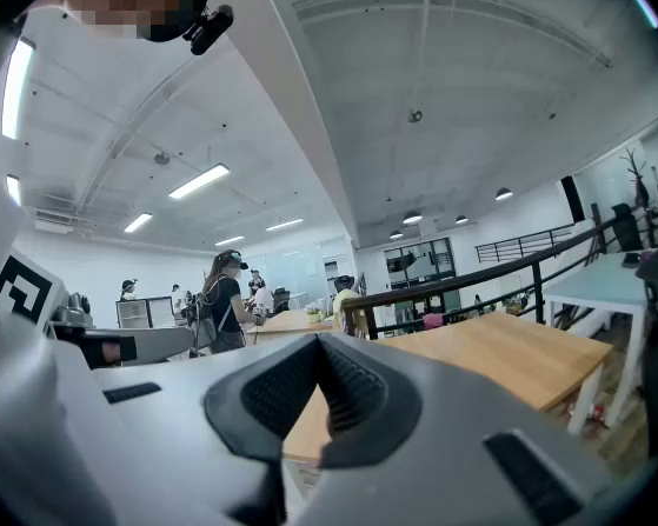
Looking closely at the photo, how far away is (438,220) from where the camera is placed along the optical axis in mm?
6156

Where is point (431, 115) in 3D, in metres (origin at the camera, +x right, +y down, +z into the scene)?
(1.828, -2.496, 2.237)

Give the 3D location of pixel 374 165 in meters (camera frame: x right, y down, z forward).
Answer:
(1.066, -2.196, 3.603)

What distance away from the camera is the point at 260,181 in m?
3.803

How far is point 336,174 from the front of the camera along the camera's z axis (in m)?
1.658

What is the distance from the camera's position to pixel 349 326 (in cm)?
121.4

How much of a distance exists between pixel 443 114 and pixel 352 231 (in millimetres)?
3178

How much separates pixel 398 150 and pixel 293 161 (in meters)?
2.249

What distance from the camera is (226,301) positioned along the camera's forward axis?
1.254 m

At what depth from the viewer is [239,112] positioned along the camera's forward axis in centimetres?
187.8

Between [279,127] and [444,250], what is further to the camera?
[444,250]

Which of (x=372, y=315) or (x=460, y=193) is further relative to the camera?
(x=460, y=193)

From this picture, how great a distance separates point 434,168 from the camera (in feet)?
12.788

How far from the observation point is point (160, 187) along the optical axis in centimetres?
276.3

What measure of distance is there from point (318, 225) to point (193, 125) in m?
4.584

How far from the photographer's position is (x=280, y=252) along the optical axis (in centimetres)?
600.4

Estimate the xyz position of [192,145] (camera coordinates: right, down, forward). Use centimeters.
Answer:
(-231.9, -196.6, 212.9)

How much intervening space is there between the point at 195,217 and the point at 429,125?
6.402m

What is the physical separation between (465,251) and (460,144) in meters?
4.295

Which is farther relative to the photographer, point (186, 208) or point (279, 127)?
point (186, 208)

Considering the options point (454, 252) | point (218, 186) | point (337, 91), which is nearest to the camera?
point (337, 91)

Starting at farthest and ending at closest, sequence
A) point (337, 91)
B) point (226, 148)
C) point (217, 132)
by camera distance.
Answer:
1. point (226, 148)
2. point (217, 132)
3. point (337, 91)

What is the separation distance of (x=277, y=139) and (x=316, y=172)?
196.0 cm
